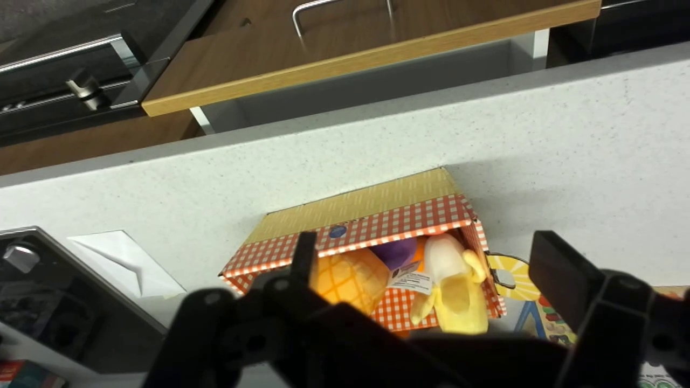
Input: Compute the norm of the vector from the surface at (329, 211) to the surface at (449, 261).
Output: 139 mm
Input: Need depth of the surface at (329, 211) from the camera.
Output: 435 mm
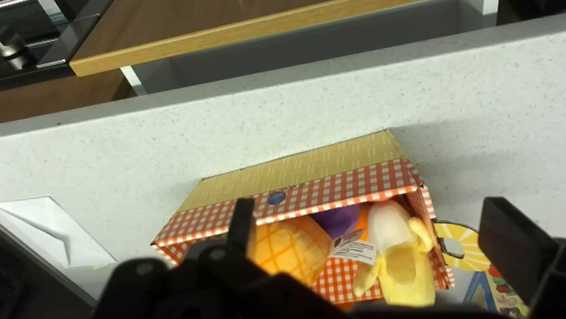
Input: Compute the norm of the vector from the surface at (238, 207) to the surface at (522, 36).
Output: 314 mm
Input: Need depth of the surface at (405, 66) from the camera.
Output: 365 mm
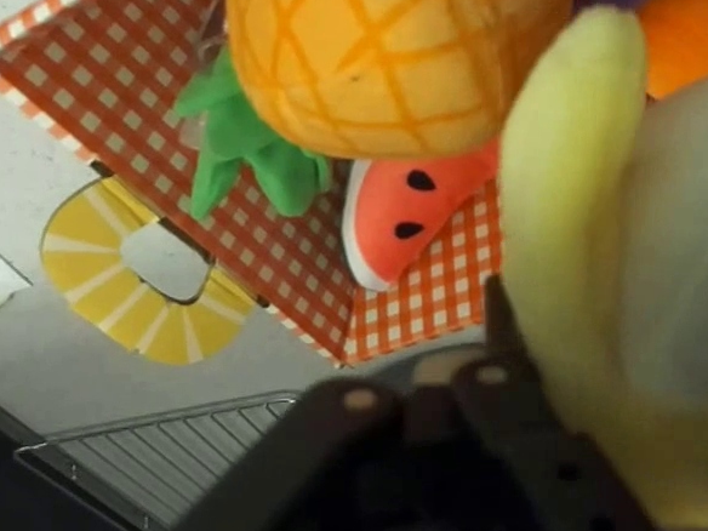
Input: Compute the norm of the vector from the surface at (315, 49) to the surface at (250, 237).
Output: 148 mm
Input: Need depth of the surface at (599, 188) from the camera.
Output: 126 mm
